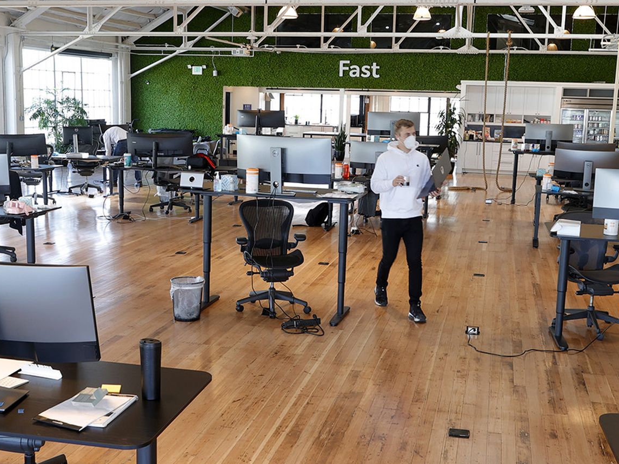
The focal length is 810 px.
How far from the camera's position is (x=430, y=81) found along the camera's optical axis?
830 inches

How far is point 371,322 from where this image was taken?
6.40m

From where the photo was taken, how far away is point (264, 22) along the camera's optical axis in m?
17.4

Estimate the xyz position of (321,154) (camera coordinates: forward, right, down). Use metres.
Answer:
(6.52, 0.10, -0.62)

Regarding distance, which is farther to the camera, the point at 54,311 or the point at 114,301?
the point at 114,301

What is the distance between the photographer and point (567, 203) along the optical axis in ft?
33.8

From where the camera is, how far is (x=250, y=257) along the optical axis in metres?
6.26

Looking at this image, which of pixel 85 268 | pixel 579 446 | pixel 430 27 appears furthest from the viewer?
pixel 430 27

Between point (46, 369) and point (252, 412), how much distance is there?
179 cm

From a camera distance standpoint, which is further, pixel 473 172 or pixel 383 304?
pixel 473 172

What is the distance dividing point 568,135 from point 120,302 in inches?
352

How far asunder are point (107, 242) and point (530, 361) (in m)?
5.48

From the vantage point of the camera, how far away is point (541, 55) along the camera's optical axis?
20.6 metres

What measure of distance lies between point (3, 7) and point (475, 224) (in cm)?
725

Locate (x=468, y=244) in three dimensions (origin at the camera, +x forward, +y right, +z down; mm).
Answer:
(10099, 1952, 156)

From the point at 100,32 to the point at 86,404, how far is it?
46.1ft

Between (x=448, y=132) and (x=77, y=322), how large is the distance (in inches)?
552

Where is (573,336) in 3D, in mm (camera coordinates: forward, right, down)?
(6271, 2001, 795)

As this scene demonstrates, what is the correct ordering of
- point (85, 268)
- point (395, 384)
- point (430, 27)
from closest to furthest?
point (85, 268) → point (395, 384) → point (430, 27)

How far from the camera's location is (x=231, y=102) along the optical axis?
22368mm

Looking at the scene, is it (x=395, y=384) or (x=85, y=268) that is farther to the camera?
(x=395, y=384)

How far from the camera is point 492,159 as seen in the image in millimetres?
20767

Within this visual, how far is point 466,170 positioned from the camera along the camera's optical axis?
21.0 m
